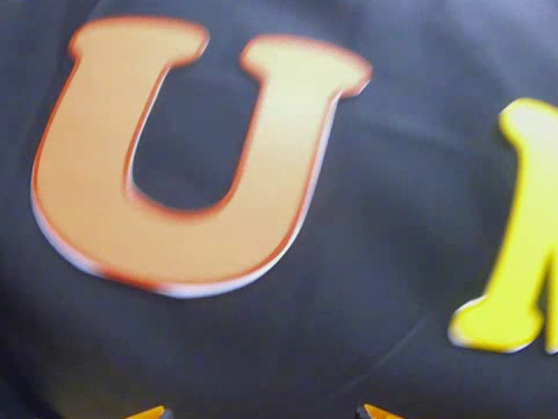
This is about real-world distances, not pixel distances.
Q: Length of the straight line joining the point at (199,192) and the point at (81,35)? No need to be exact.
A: Around 27 cm, point to point.
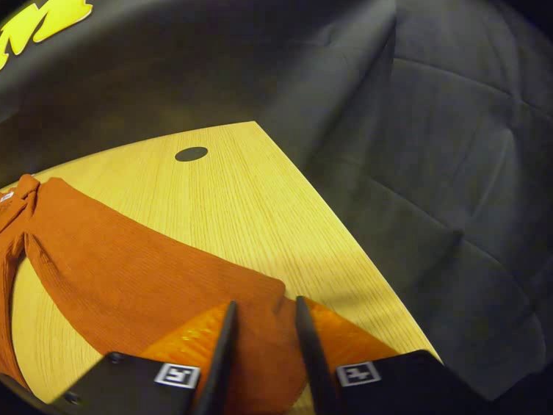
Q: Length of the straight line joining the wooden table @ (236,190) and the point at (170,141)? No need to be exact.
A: Around 25 cm, point to point.
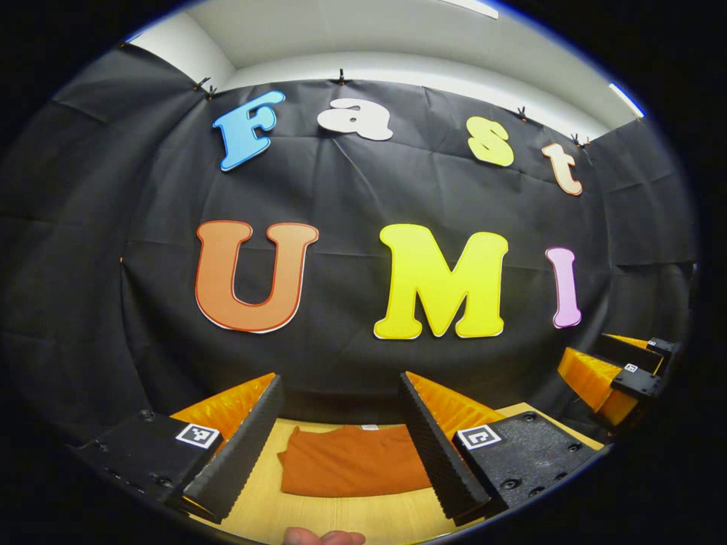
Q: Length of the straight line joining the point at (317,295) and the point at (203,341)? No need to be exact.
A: Around 31 cm, point to point.
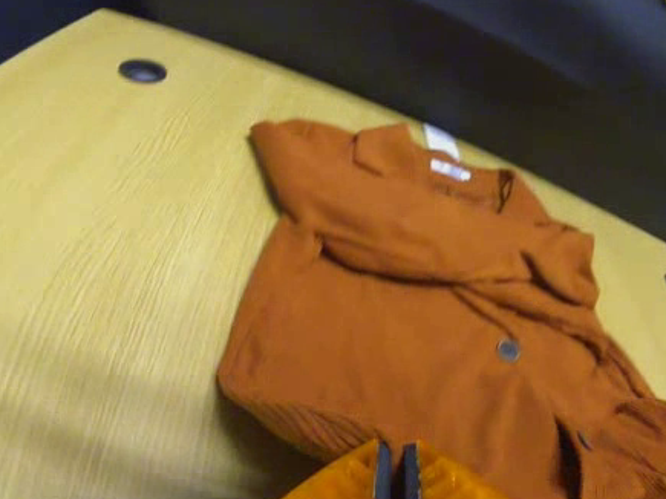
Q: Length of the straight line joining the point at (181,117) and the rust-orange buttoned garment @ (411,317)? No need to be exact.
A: Around 30 cm, point to point.
